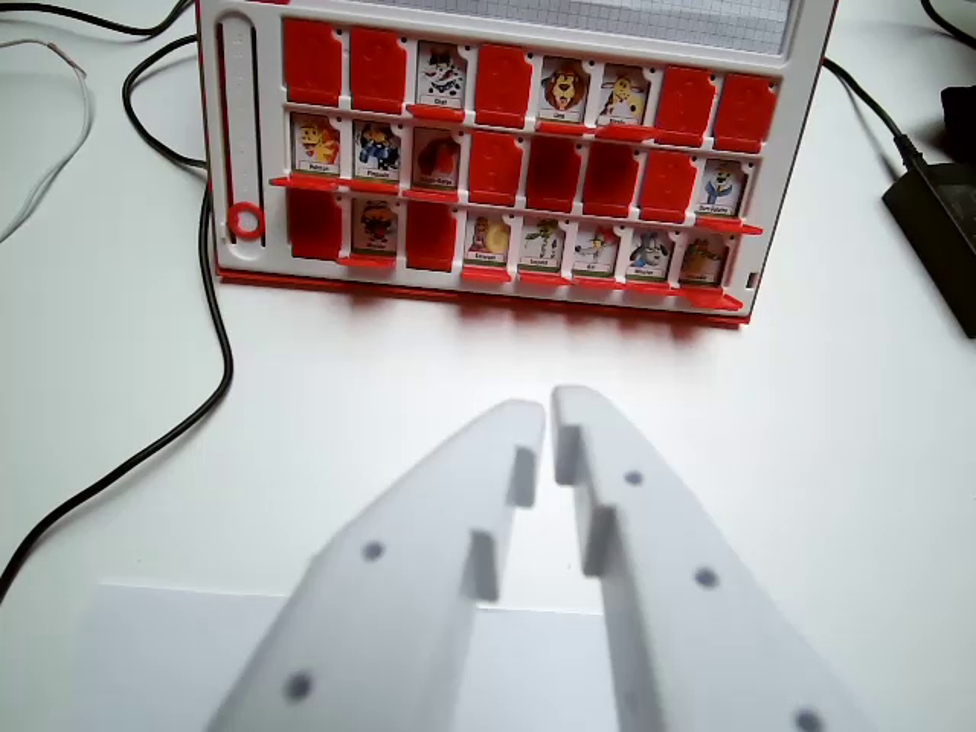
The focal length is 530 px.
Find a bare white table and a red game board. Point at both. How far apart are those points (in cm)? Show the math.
Bare white table: at (793, 443), depth ≈ 29.3 cm
Red game board: at (504, 153), depth ≈ 27.8 cm
Gap across the image ≈ 22.3 cm
Depth gap = 29.3 − 27.8 = 1.5 cm
Straight-line distance = √(gap across the image² + depth gap²) = √(22.3² + 1.5²) = 22.4 cm
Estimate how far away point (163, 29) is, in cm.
38.2
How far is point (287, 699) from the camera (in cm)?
4.7
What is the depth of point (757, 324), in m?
0.327
